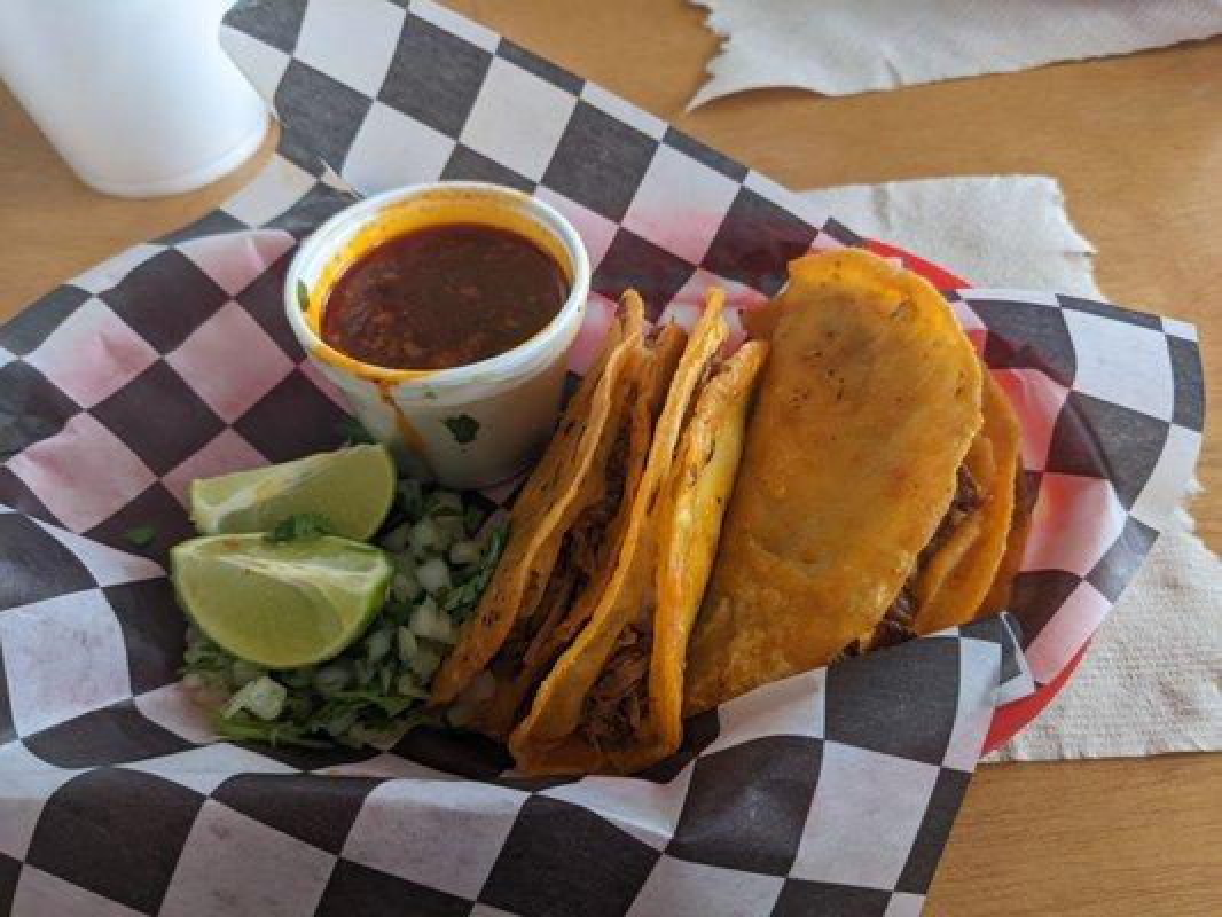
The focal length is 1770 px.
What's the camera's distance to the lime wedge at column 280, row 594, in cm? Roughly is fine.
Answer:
about 42 cm
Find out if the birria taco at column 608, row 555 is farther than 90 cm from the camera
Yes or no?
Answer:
no
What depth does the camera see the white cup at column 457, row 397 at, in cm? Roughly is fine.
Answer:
about 45 cm
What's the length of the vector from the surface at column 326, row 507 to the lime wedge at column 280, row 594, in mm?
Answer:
about 34 mm
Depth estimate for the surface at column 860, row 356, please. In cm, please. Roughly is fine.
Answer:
about 43 cm
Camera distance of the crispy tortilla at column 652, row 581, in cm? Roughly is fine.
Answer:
about 40 cm
